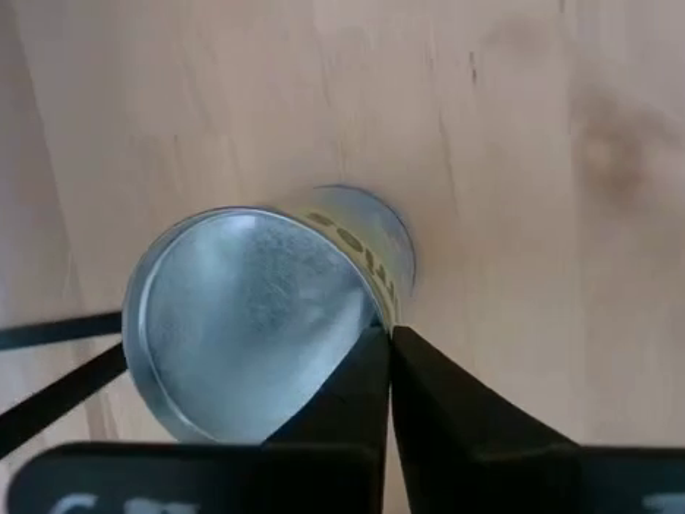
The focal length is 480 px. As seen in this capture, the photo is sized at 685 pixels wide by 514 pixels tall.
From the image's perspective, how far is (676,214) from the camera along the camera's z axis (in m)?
0.182

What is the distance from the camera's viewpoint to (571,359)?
196 millimetres

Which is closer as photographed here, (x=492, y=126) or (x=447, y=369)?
(x=447, y=369)

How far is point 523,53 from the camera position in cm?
18.2

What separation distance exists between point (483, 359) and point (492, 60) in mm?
121

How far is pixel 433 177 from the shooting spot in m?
0.194

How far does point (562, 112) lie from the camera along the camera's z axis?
18.3 centimetres

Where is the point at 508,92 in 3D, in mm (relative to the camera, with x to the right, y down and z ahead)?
(65, -64, 185)

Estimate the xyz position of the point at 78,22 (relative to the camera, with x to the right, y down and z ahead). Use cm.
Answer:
(-11.6, -10.3, 20.8)

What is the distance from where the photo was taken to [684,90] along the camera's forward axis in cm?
17.5

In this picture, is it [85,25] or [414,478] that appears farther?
[85,25]

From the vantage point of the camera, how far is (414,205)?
0.197 metres

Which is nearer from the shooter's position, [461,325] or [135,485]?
[135,485]

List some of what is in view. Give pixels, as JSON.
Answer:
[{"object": "can", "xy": [252, 324]}]

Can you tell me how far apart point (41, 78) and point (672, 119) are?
0.868 feet

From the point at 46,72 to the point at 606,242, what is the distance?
25.2 cm

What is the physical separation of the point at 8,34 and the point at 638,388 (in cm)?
31.5

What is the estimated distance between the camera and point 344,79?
19.4 cm
